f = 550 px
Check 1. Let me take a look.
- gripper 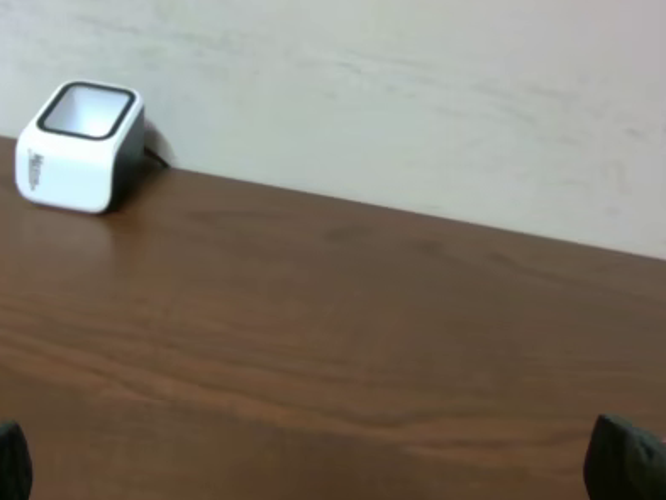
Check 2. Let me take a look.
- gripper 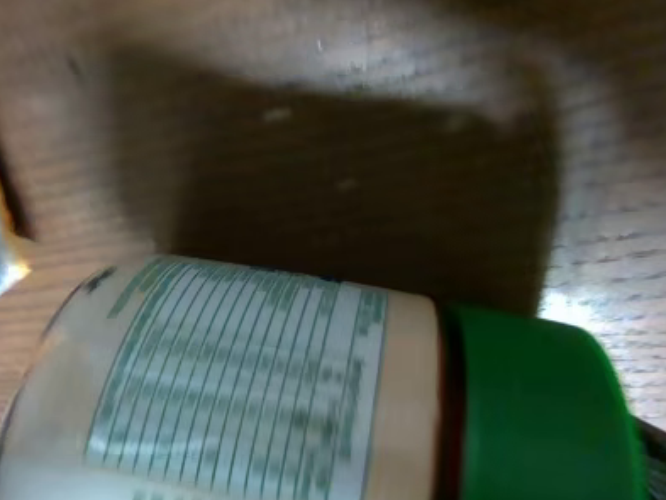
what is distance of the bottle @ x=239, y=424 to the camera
7 centimetres
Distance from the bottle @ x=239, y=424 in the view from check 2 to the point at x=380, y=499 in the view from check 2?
2 centimetres
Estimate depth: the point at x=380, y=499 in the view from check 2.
7 centimetres
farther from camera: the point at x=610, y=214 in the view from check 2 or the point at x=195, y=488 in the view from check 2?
the point at x=610, y=214 in the view from check 2
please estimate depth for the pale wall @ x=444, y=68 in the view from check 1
55 centimetres
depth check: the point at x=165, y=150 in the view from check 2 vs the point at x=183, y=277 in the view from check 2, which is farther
the point at x=165, y=150 in the view from check 2
